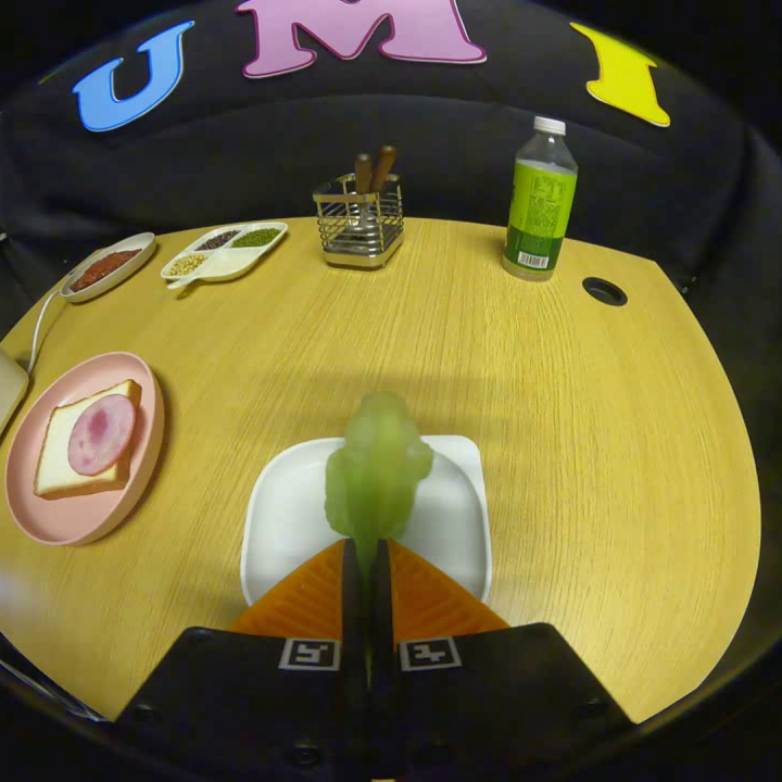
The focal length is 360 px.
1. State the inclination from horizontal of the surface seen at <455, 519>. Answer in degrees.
1
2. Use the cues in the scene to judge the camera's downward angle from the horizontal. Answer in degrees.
54
